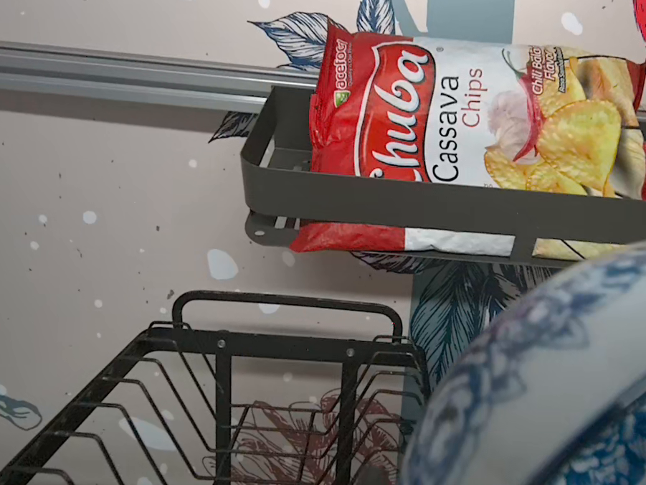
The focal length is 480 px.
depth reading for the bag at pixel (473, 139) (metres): 0.343
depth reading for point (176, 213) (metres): 0.519
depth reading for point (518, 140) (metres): 0.339
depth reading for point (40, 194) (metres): 0.527
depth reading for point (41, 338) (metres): 0.572
